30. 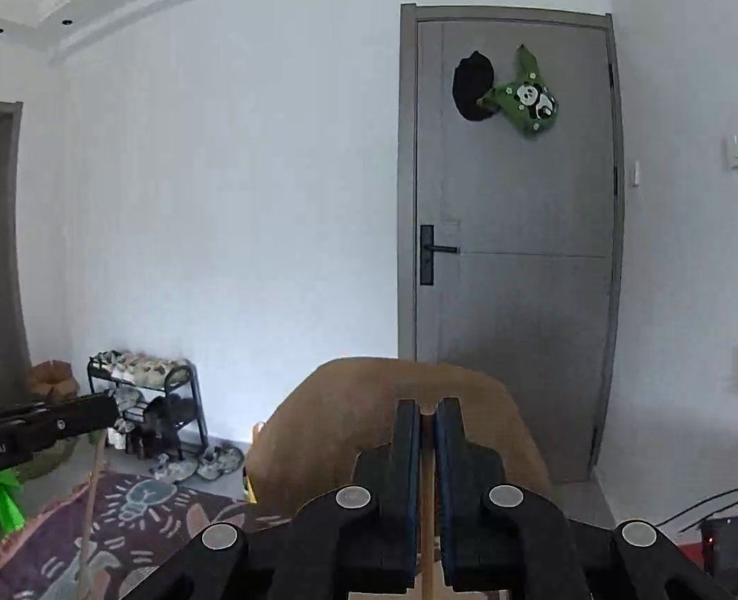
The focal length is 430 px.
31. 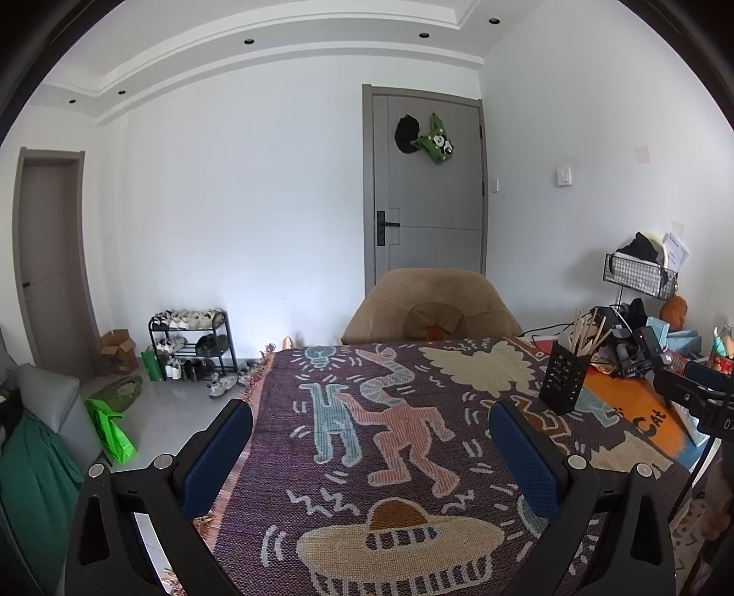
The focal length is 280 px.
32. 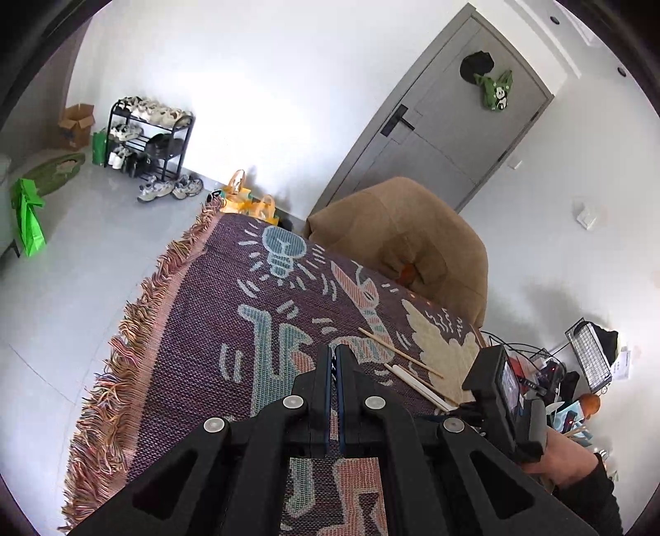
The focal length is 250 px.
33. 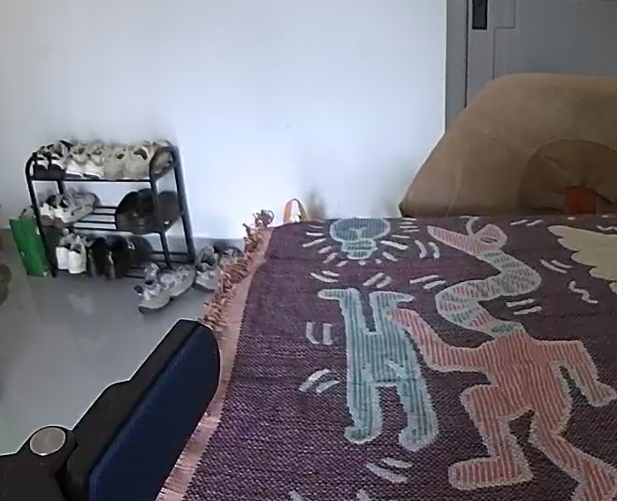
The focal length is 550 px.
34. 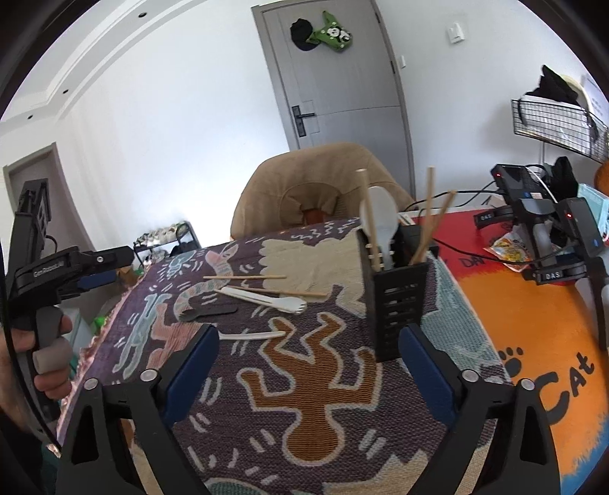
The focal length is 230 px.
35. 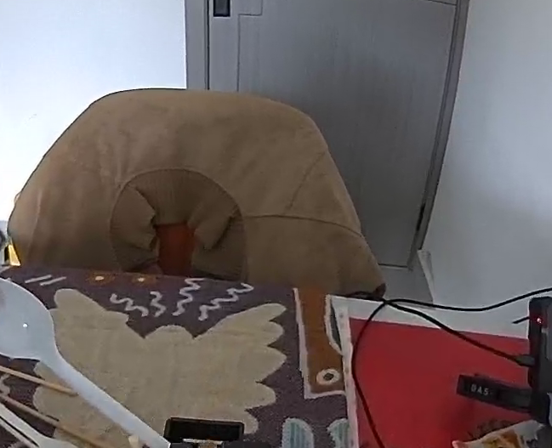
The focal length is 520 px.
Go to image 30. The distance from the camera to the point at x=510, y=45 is 141 cm.
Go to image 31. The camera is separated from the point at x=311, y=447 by 38 cm.
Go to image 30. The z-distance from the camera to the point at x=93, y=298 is 211 cm.
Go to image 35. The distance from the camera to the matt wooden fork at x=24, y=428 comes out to 39 cm.
